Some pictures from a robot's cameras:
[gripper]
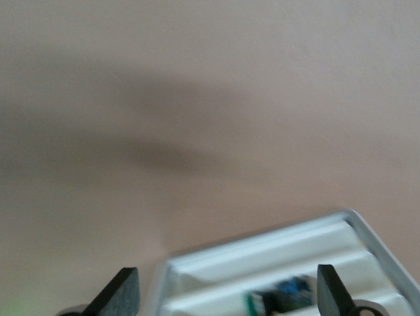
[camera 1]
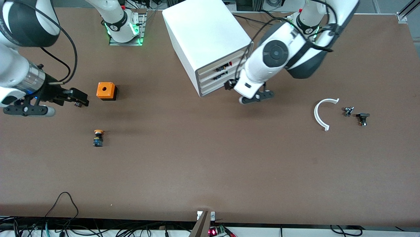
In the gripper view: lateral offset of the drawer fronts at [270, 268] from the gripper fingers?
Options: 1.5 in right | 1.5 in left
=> 1.5 in right
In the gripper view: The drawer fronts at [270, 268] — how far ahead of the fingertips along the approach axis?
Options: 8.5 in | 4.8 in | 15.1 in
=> 8.5 in
